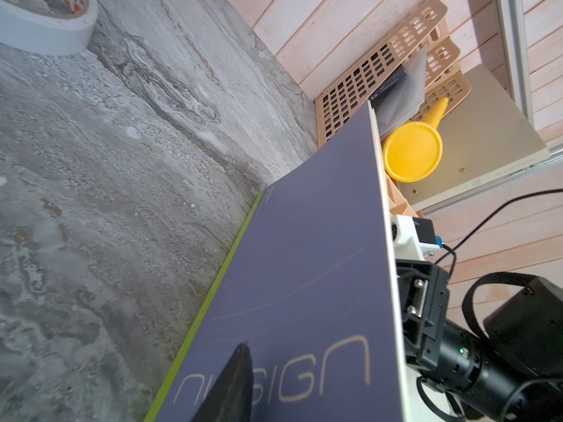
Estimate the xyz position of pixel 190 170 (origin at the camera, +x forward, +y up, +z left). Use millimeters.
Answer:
(223, 34, 83)

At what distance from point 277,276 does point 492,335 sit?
199mm

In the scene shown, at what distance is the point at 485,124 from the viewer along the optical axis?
0.422 m

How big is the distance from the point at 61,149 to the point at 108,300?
9.5 centimetres

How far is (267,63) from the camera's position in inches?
17.69

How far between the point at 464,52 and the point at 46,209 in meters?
0.727

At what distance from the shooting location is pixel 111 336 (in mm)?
137

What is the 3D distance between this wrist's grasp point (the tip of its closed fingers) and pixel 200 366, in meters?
0.071

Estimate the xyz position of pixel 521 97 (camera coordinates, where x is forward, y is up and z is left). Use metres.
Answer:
(0.511, 0.239, -0.541)

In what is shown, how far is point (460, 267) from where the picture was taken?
0.716 metres

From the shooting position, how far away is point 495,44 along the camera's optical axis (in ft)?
1.609

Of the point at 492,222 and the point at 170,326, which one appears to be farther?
the point at 492,222

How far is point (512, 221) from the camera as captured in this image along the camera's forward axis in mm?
670

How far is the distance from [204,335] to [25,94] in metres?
0.181

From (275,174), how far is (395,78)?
0.936 ft

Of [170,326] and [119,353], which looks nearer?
[119,353]

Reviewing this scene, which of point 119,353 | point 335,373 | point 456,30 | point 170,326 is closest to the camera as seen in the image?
point 335,373

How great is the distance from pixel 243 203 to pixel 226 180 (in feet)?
0.093

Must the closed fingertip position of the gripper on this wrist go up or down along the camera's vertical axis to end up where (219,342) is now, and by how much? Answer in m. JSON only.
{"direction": "down", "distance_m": 0.019}

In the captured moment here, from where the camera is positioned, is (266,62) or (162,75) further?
(266,62)

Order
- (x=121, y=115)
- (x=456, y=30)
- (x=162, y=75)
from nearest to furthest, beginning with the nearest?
1. (x=121, y=115)
2. (x=162, y=75)
3. (x=456, y=30)

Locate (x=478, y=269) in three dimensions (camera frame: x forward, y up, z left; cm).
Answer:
(68.1, -16.7, -59.5)

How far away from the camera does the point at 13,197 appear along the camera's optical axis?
0.436 feet

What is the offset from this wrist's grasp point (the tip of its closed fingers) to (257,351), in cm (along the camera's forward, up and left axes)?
(1.2, -0.7, 1.5)

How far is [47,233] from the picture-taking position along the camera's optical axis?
136 millimetres

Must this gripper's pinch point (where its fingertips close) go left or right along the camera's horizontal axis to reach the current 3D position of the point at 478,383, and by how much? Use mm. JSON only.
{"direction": "right", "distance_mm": 152}

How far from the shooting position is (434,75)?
0.437m
